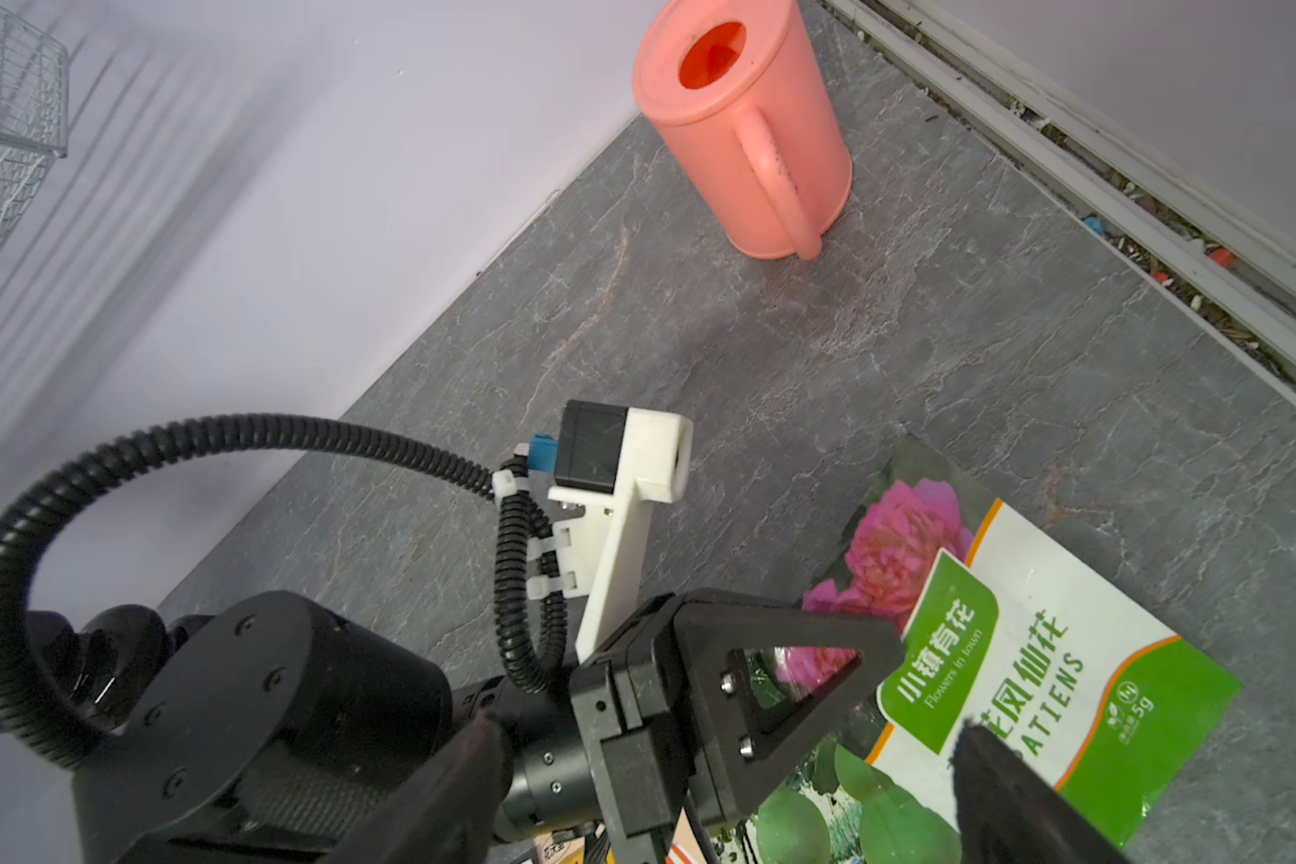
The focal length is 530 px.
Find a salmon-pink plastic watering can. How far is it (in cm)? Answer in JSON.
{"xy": [729, 90], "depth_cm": 25.3}
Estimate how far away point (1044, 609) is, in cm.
20.4
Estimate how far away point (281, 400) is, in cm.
55.3
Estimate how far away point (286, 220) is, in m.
0.444
